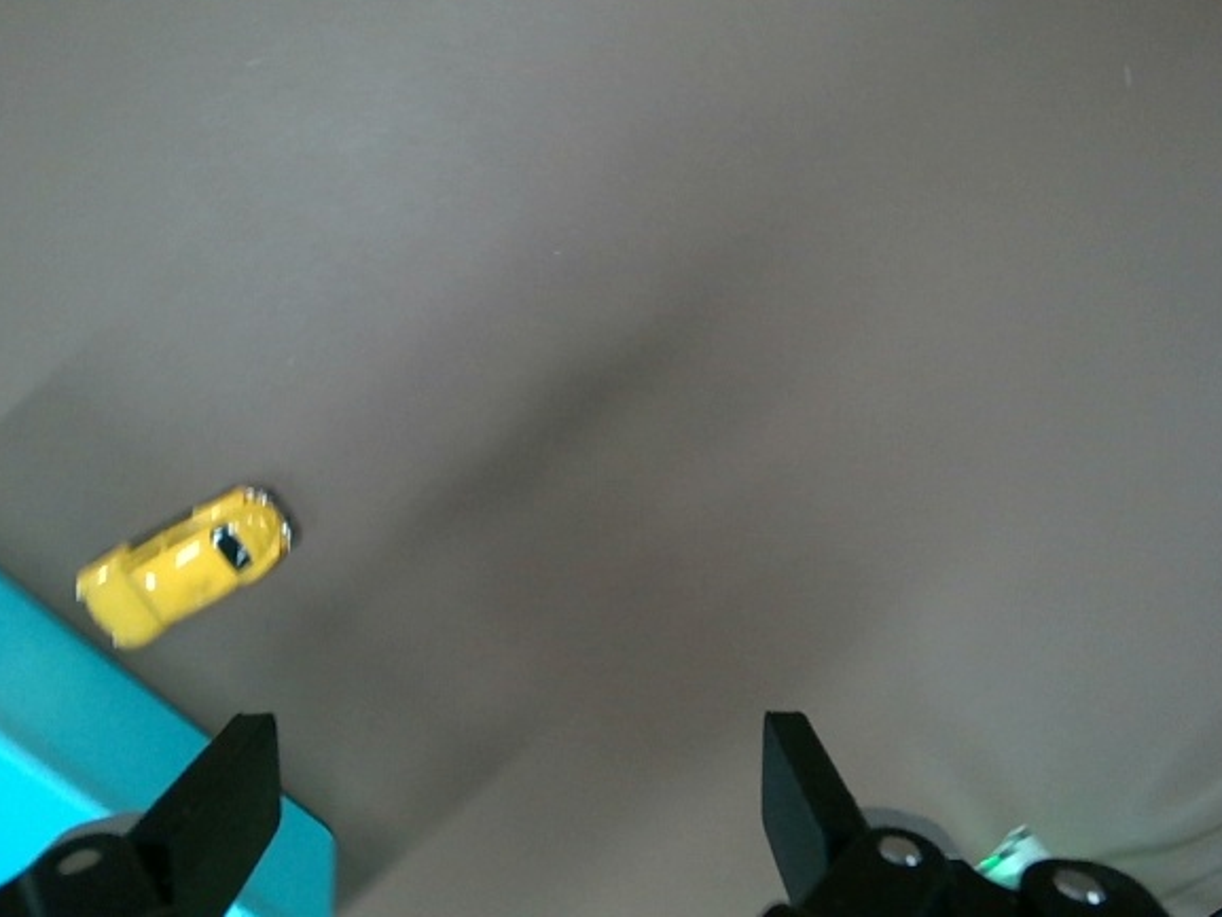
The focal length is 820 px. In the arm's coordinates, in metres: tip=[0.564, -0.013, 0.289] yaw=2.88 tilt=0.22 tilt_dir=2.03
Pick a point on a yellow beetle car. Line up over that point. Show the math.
Yellow beetle car: at (170, 572)
Going straight down, the gripper lands at: (477, 406)
Offset right in the picture: about -0.156 m
Offset up in the picture: about -0.071 m
Picture right, in the arm's axes = (cos(yaw), sin(yaw)) = (cos(2.88), sin(2.88)) = (-0.966, 0.259)
Picture up, in the arm's axes = (-sin(yaw), cos(yaw)) = (-0.259, -0.966)
Move = offset right * picture right + offset up * picture up = -0.156 * (-0.966, 0.259) + (-0.071) * (-0.259, -0.966) = (0.169, 0.028) m
New position = tip + move = (0.564, -0.013) + (0.169, 0.028) = (0.733, 0.015) m
Length of the move = sqrt(0.169^2 + 0.028^2) = 0.171 m
Lined up to begin with (within 0.02 m)? 0.171 >= 0.02, so no
